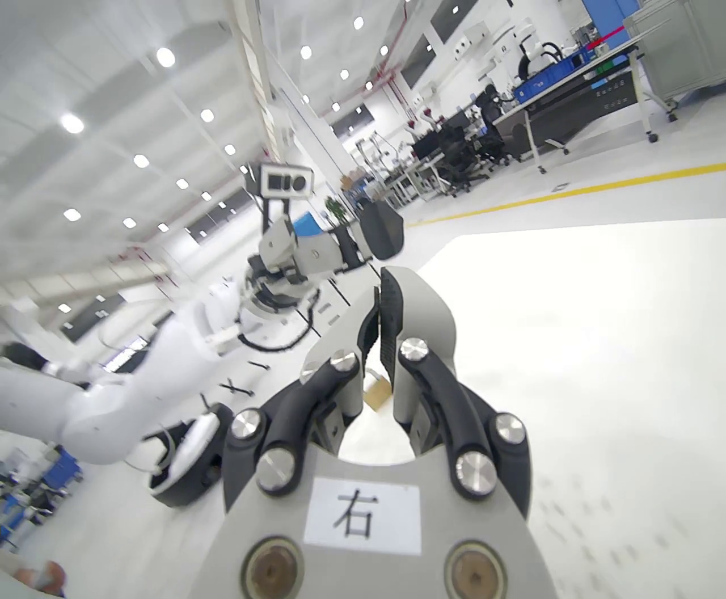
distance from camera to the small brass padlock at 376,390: 15.6 in.
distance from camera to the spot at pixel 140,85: 129.9 in.
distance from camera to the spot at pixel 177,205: 230.5 in.
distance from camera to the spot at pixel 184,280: 236.9 in.
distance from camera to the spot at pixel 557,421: 8.8 in.
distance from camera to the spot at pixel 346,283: 84.3 in.
